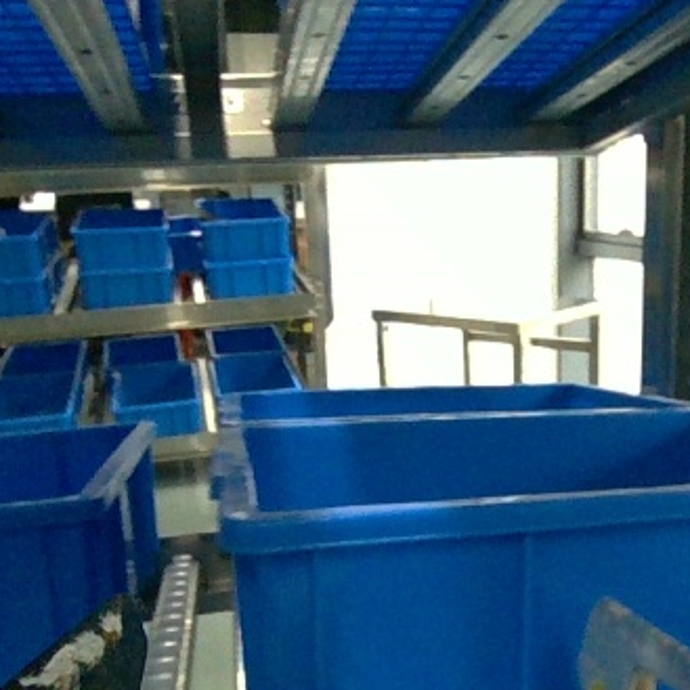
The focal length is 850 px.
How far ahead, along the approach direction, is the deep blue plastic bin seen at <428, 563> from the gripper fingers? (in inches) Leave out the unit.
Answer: 9.2
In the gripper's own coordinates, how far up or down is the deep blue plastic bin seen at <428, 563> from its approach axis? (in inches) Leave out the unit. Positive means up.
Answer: -7.2
